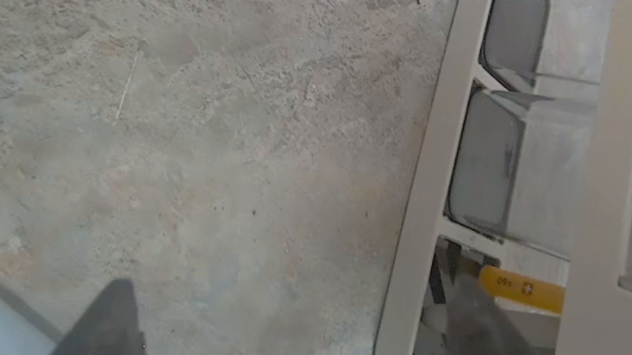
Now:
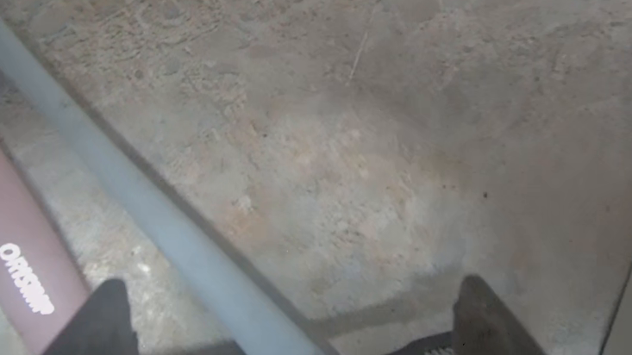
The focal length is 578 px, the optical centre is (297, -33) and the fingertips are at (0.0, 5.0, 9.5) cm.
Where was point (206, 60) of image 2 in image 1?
out of view
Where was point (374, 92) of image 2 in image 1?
[141, 129]
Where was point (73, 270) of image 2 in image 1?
out of view
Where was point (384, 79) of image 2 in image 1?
[149, 117]
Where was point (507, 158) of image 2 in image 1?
[271, 178]
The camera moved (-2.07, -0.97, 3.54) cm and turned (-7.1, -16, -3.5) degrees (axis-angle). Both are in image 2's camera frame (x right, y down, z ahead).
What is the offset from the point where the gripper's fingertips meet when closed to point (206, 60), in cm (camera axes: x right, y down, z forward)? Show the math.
Match in image 1: out of view, so can't triangulate
Estimated depth ≈ 13.9 cm
Right of the camera = (x - centre x) · depth / focal length = (206 - 297) · 13.9 / 578 = -2.2 cm
Down from the camera = (y - centre y) · depth / focal length = (60 - (-33)) · 13.9 / 578 = 2.2 cm
From the fingertips = (right, down, depth) - fingertips = (-2.2, 2.2, 13.9) - (0.0, 5.0, 9.5) = (-2.2, -2.8, 4.4) cm
If I closed now, would that point be between the fingertips? no
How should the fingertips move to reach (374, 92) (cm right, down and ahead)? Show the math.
Match in image 1: (141, 129)
Lens distortion: small
With the camera's turn undone = (141, 129) rotated by (7.1, 16, 3.5) degrees = (301, 45)
Disparity in x = 301 - 374 = -73 px
Pixels from centre = 301 - 297 = 4 px
Depth = (focal length · move right - pixels from centre · move ahead) / disparity = (578 · (-2.07) - 4 · 3.54) / (-73) = (-1196.46 - 14.16) / (-73) = -1210.62 / (-73) = 16.6 cm
Right of the camera ≈ 2.2 cm
Down from the camera ≈ 3.3 cm
From the fingertips = (right, down, depth) - fingertips = (2.2, 3.3, 16.6) - (0.0, 5.0, 9.5) = (2.2, -1.7, 7.1) cm
If I closed now, would that point be between the fingertips? no
